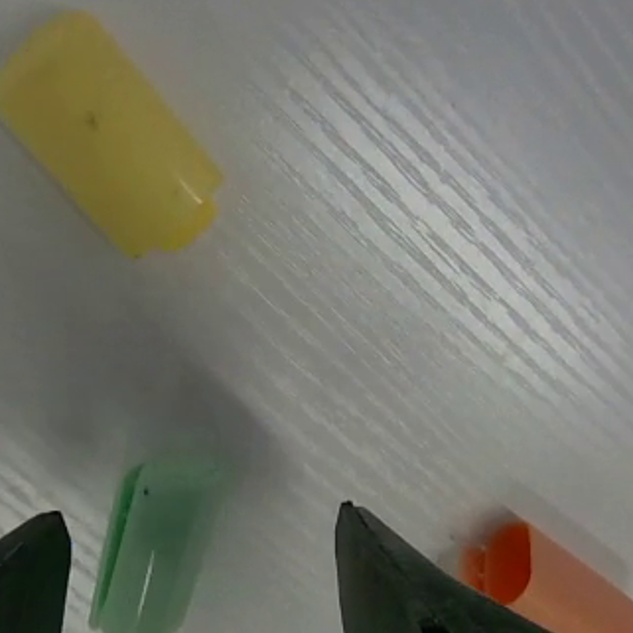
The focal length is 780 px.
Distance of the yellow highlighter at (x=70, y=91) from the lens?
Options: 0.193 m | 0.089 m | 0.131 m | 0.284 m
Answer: 0.131 m
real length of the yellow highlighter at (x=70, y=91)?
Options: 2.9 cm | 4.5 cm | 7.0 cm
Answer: 4.5 cm
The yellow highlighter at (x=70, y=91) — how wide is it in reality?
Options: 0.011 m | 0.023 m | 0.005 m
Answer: 0.023 m
